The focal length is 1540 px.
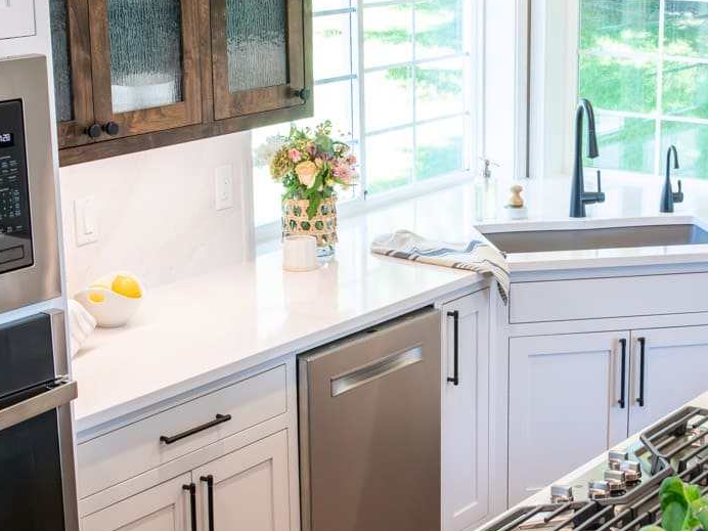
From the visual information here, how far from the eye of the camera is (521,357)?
434cm

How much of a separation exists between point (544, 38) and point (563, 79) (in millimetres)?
176

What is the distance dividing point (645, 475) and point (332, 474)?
133 centimetres

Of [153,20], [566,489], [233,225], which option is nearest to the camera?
[566,489]

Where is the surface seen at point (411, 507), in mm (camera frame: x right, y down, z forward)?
(153, 641, 4065)

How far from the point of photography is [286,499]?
143 inches

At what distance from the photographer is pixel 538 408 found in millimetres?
4419

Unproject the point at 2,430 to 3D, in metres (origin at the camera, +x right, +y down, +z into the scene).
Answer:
(-0.63, 0.30, 2.87)

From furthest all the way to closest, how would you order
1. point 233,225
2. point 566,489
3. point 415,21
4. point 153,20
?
point 415,21 > point 233,225 > point 153,20 > point 566,489

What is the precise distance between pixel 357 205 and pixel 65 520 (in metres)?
2.13

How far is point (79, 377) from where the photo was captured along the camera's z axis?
10.9ft

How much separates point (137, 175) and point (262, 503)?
95cm

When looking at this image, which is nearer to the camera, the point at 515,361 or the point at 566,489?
the point at 566,489

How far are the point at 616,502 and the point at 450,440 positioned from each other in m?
1.80

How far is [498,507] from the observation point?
443 centimetres

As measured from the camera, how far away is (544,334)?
171 inches

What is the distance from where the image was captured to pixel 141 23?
357cm

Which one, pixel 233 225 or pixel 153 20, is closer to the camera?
pixel 153 20

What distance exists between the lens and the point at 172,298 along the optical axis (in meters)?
3.97

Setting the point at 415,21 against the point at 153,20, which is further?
the point at 415,21

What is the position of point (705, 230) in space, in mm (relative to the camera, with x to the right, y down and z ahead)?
(1084, -109, 4700)

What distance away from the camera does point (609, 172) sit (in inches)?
218

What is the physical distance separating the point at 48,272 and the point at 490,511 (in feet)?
6.31
